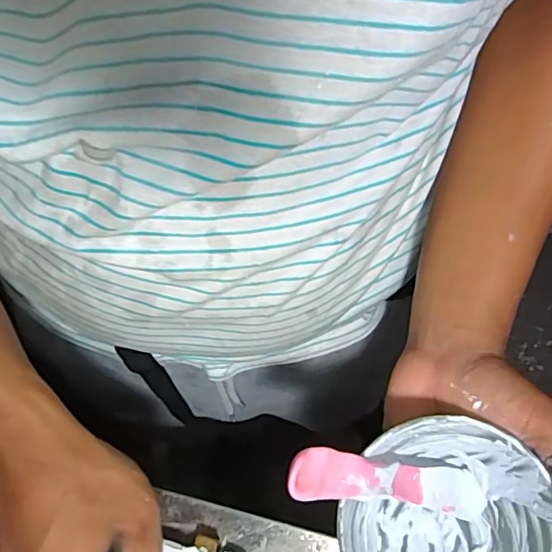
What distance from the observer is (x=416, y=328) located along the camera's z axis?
36.0 centimetres

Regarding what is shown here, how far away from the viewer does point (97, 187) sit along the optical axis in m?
0.270

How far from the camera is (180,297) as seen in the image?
1.020 ft

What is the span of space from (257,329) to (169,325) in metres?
0.054

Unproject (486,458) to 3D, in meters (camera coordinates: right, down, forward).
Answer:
(0.129, 0.113, 0.320)

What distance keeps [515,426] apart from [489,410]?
0.017m

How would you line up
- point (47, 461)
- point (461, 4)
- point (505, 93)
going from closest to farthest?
point (461, 4) → point (47, 461) → point (505, 93)

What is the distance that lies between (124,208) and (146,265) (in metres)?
0.033

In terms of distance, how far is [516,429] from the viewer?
0.982ft

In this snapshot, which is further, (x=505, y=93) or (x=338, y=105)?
(x=505, y=93)

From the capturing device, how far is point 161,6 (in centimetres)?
22.7

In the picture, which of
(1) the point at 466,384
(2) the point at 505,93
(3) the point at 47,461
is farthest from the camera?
(2) the point at 505,93

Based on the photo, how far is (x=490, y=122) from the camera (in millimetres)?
358

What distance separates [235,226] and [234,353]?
11.1cm

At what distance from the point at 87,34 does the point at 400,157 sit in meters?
0.160

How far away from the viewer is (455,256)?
35.6cm

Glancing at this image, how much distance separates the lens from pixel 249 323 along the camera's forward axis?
338 millimetres

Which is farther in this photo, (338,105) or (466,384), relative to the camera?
(466,384)

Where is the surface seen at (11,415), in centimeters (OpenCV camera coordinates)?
(-14.0, 7.6, 29.0)

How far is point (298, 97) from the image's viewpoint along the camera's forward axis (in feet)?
0.801

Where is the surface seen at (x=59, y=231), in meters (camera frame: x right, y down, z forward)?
(-0.105, -0.019, 0.284)

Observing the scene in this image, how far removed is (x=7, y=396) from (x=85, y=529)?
8.2 centimetres

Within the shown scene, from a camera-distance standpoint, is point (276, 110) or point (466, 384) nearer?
point (276, 110)
